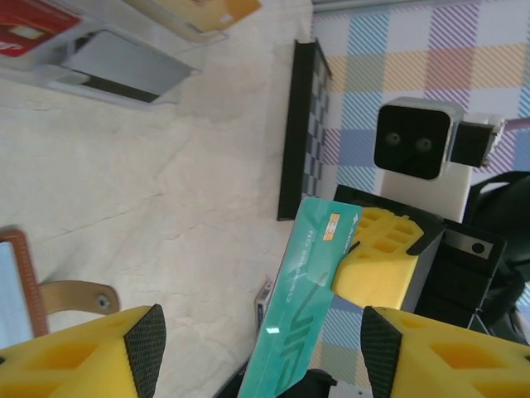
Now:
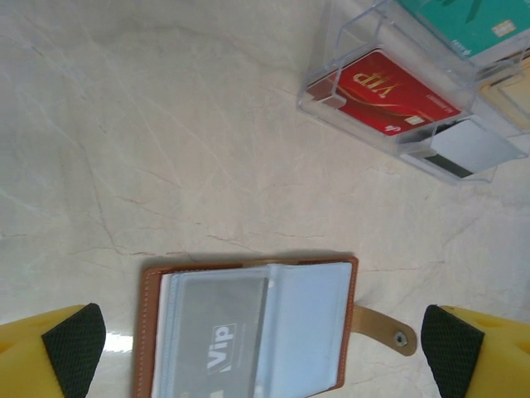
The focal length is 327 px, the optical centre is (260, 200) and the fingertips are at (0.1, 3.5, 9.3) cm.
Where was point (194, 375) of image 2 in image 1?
out of view
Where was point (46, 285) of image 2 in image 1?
out of view
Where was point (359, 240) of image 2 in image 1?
[20, 206]
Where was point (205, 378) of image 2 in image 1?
out of view
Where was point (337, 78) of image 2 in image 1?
out of view
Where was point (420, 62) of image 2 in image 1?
out of view
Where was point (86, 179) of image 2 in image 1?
out of view
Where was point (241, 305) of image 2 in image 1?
out of view
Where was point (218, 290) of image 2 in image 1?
out of view
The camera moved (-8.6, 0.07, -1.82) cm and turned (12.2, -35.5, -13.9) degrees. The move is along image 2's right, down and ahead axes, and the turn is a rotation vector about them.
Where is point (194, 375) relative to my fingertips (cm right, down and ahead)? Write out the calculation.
In image 1: out of view, so can't triangulate
Estimated depth ≈ 18.3 cm
Right of the camera = (x - centre x) · depth / focal length = (194 - 260) · 18.3 / 327 = -3.7 cm
Down from the camera = (y - centre y) · depth / focal length = (375 - 200) · 18.3 / 327 = 9.8 cm
From the fingertips = (right, down, depth) - fingertips = (-3.7, 9.8, 18.3) - (0.1, 3.5, 9.3) = (-3.8, 6.3, 9.0) cm
Is that point where the fingertips would close? no
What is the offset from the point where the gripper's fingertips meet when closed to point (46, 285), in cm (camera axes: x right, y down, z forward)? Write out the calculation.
In image 1: out of view, so can't triangulate
Estimated depth ≈ 15.0 cm
Right of the camera = (x - centre x) · depth / focal length = (46 - 260) · 15.0 / 327 = -9.8 cm
Down from the camera = (y - centre y) · depth / focal length = (285 - 200) · 15.0 / 327 = 3.9 cm
From the fingertips = (right, down, depth) - fingertips = (-9.8, 3.9, 15.0) - (0.1, 3.5, 9.3) = (-9.9, 0.4, 5.7) cm
Is that point where the fingertips would close? no
